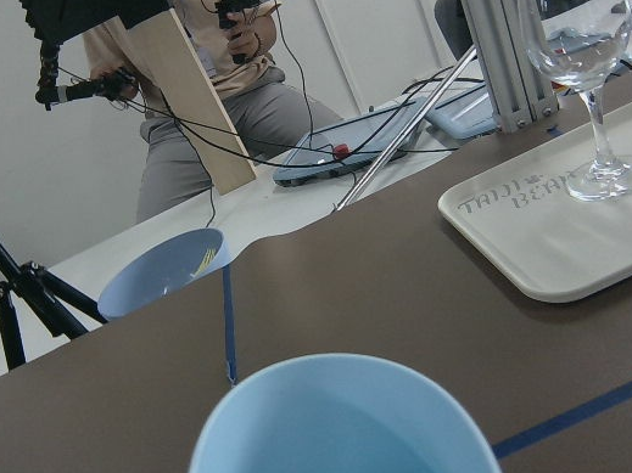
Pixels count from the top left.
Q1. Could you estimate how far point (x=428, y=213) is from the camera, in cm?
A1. Roughly 58.6 centimetres

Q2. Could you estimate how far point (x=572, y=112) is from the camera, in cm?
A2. Roughly 63.7 centimetres

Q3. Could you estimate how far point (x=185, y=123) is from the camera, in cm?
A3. Roughly 118.9 centimetres

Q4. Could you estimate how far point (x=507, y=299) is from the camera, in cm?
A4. Roughly 42.8 centimetres

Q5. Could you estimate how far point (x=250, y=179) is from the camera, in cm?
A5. Roughly 124.7 centimetres

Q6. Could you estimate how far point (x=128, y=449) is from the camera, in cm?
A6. Roughly 46.5 centimetres

